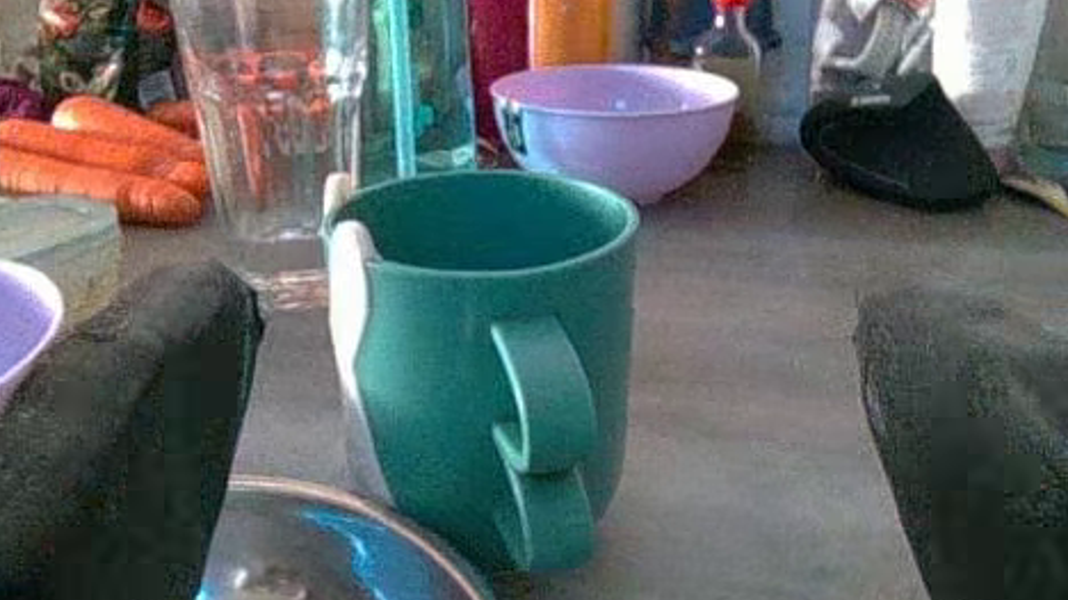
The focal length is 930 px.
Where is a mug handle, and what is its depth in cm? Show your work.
Pixel: (546, 523)
Edges: (542, 318), (548, 568)
Size in the image = √((548 - 542)² + (568 - 318)²) = 250 px
Actual size ≈ 5.3 cm
Distance from the camera = focal length × actual size / size in the image = 930 × 5.3 / 250 = 19.7 cm
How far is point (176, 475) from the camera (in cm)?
7.5
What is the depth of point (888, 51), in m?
0.55
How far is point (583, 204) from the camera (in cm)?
25.3
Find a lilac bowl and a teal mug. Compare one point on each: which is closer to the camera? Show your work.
Lilac bowl: at (626, 128), depth ≈ 47.1 cm
Teal mug: at (480, 284), depth ≈ 19.9 cm
Comparison: 19.9 < 47.1
Answer: teal mug
